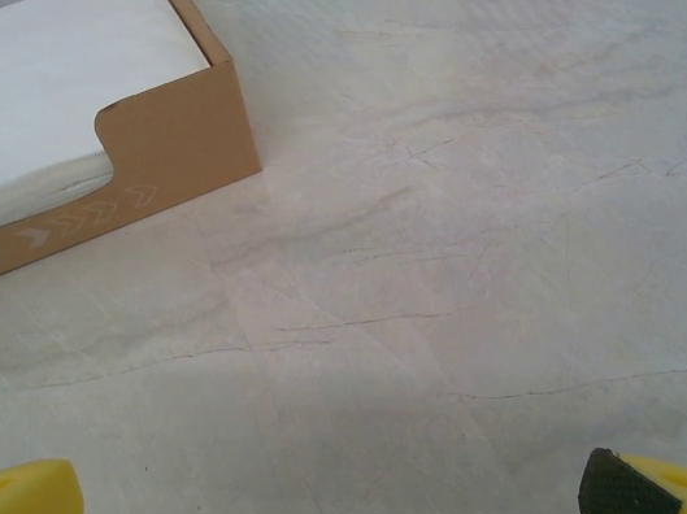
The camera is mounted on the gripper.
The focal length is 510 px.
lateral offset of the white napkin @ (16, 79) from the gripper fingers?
left by 0.16 m
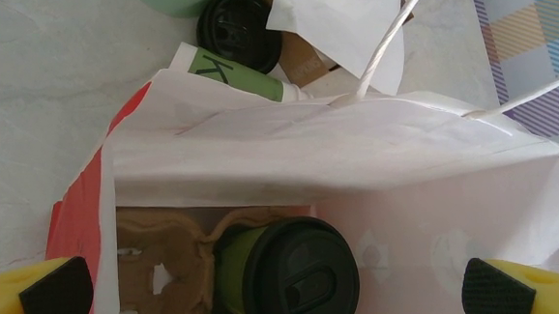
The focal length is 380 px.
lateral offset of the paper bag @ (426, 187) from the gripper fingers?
right by 0.10 m
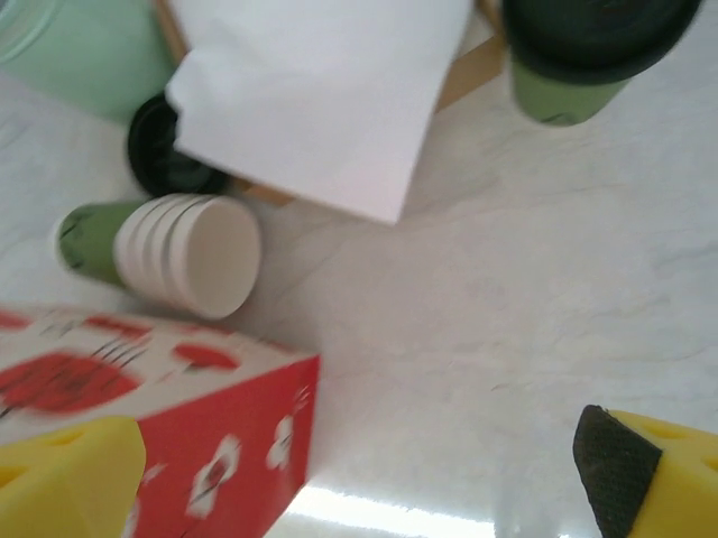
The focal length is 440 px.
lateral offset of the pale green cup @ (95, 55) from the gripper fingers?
left by 0.18 m
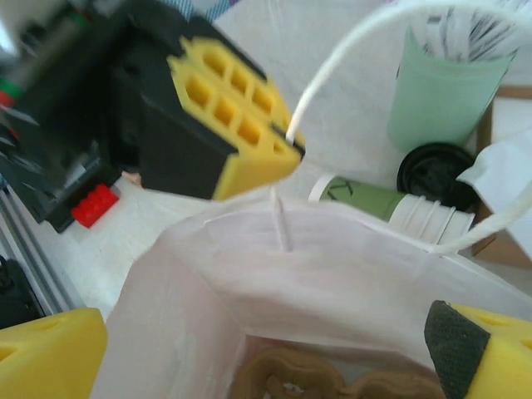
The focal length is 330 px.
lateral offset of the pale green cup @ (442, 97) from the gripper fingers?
right by 0.18 m
